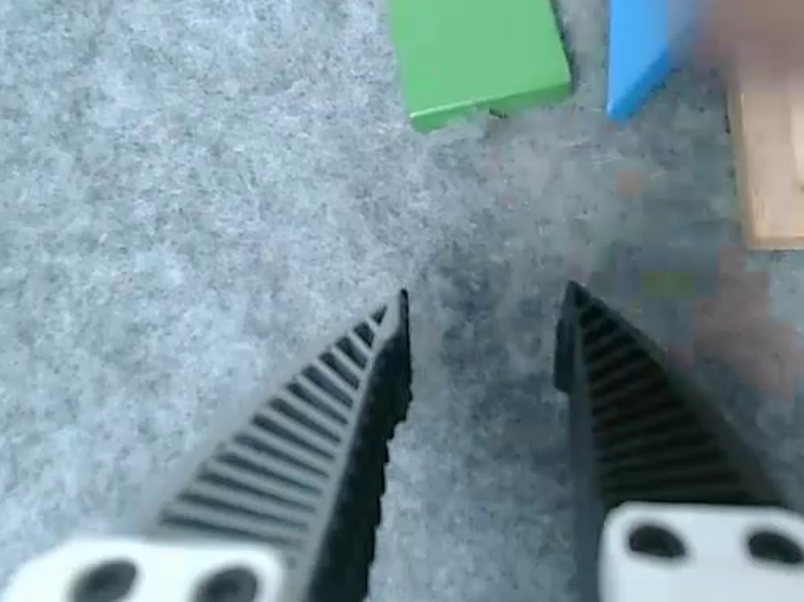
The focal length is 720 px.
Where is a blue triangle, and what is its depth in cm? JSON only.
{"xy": [645, 15], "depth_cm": 14.9}
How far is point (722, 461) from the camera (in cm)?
8.9
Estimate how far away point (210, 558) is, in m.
0.072
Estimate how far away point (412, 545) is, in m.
0.143
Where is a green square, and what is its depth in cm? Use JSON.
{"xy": [474, 23], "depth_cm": 15.5}
